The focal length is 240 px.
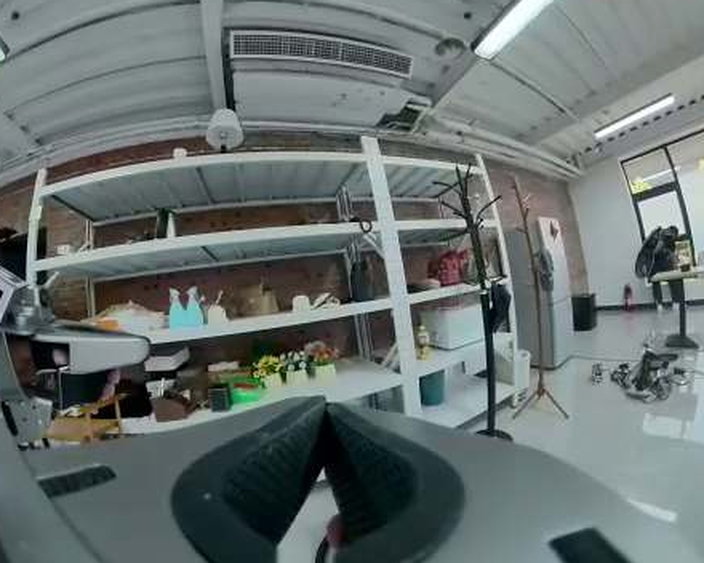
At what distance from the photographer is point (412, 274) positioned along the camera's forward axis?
6.882 feet

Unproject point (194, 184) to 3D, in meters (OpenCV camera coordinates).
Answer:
(-0.927, -0.583, 1.211)

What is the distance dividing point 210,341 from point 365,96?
215.2 cm

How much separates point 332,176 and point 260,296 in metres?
0.89

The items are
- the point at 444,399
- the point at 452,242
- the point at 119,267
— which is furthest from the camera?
the point at 452,242

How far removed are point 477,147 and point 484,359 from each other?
2281 millimetres

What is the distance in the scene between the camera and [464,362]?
2.14 meters

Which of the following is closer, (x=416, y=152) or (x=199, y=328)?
(x=199, y=328)

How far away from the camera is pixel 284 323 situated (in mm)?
1074

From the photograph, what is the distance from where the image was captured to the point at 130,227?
1.32 m

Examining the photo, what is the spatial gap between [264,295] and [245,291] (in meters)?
0.20

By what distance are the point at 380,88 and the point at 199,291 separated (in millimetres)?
1988

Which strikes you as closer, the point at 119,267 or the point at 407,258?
the point at 119,267

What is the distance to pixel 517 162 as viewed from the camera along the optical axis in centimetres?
281.0

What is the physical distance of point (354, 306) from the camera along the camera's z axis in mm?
1196

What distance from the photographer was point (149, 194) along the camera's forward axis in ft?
3.76

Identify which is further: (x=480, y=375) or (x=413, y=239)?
(x=480, y=375)

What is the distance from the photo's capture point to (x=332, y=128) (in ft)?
5.93

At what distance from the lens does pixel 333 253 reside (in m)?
1.83

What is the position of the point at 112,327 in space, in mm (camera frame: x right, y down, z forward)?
(-1220, 234, 895)

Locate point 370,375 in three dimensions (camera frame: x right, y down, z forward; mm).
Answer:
(110, 538, 1336)

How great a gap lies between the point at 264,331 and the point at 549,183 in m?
4.82

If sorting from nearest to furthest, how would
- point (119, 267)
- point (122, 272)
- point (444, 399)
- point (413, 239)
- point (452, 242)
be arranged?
point (119, 267), point (122, 272), point (444, 399), point (413, 239), point (452, 242)
